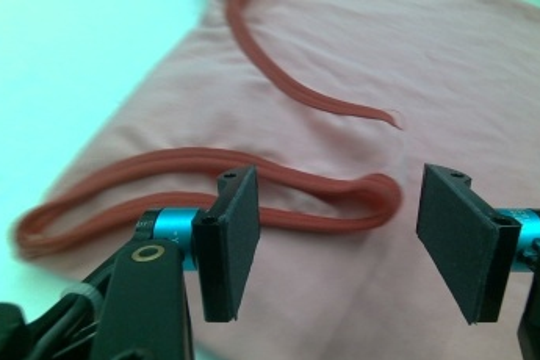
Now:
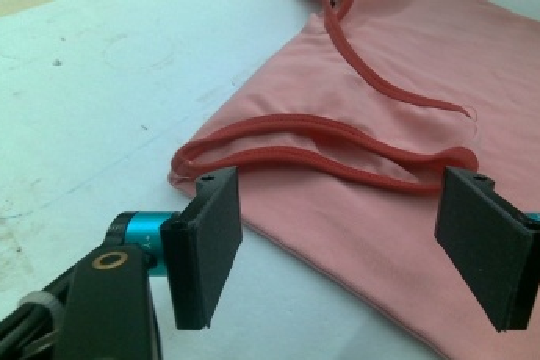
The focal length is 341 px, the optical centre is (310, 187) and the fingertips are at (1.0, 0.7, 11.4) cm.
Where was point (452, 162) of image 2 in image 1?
[370, 195]
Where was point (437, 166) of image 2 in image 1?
[356, 197]
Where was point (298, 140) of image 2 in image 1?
[185, 181]
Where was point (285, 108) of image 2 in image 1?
[165, 142]
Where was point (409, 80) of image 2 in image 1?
[330, 74]
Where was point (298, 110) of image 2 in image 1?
[181, 142]
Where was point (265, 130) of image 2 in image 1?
[141, 175]
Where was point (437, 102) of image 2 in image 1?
[357, 108]
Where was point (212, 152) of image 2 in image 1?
[71, 214]
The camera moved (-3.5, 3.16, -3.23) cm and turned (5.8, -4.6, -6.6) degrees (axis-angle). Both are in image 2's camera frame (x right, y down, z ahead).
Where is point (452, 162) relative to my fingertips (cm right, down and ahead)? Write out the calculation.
Match in image 1: (370, 195)
Lens distortion: small
With the camera's turn undone = (370, 195) rotated by (-5.8, 4.6, 6.6) degrees = (396, 239)
Shift in y = 239 − 162 = 77 px
Pixels from centre = 239 − 187 = 52 px
Depth = (focal length × move down − pixels from centre × move ahead) ÷ shift = (341 × 3.16 − 52 × (-3.23)) ÷ 77 = (1077.56 − (-167.96)) ÷ 77 = 1245.52 ÷ 77 = 16.2 cm
Right of the camera = (x − centre x) × depth ÷ focal length = (452 − 310) × 16.2 ÷ 341 = 6.7 cm
Down from the camera = (y − centre y) × depth ÷ focal length = (162 − 187) × 16.2 ÷ 341 = -1.2 cm
Offset = (right, down, depth) − fingertips = (6.7, -1.2, 16.2) − (1.0, 0.7, 11.4) = (5.7, -1.9, 4.8) cm
If I closed now, would that point be between the fingertips? no
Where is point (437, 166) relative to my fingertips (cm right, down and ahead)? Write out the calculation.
Match in image 1: (356, 197)
Lens distortion: small
With the camera's turn undone = (356, 197) rotated by (-5.8, 4.6, 6.6) degrees = (381, 239)
Shift in y = 239 − 166 = 73 px
Pixels from centre = 239 − 187 = 52 px
Depth = (focal length × move down − pixels from centre × move ahead) ÷ shift = (341 × 3.16 − 52 × (-3.23)) ÷ 73 = (1077.56 − (-167.96)) ÷ 73 = 1245.52 ÷ 73 = 17.1 cm
Right of the camera = (x − centre x) × depth ÷ focal length = (437 − 310) × 17.1 ÷ 341 = 6.4 cm
Down from the camera = (y − centre y) × depth ÷ focal length = (166 − 187) × 17.1 ÷ 341 = -1.1 cm
Offset = (right, down, depth) − fingertips = (6.4, -1.1, 17.1) − (1.0, 0.7, 11.4) = (5.4, -1.8, 5.7) cm
If I closed now, would that point be between the fingertips? no
